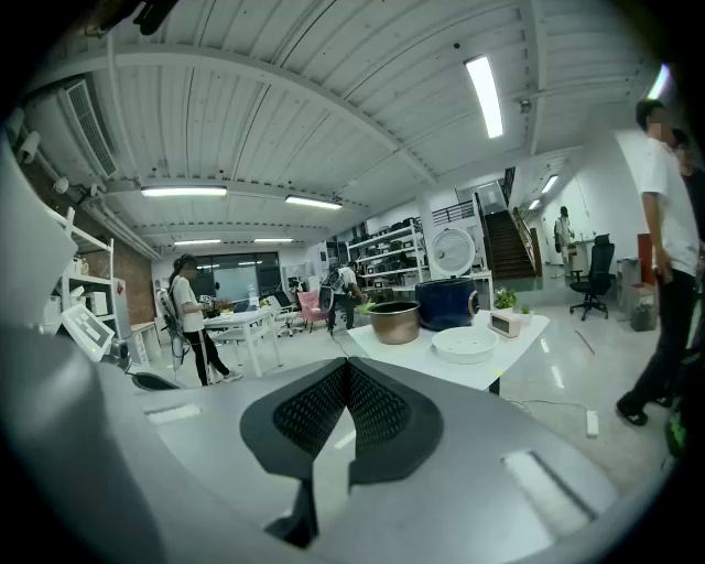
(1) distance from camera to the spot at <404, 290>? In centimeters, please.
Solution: 339.6 centimeters
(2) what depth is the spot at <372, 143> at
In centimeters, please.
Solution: 201.2 centimeters
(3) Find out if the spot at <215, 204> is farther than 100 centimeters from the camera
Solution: yes
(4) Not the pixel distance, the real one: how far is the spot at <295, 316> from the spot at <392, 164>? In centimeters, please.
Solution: 362.4 centimeters
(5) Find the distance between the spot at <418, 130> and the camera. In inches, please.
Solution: 69.6 inches
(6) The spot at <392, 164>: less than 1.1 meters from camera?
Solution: no
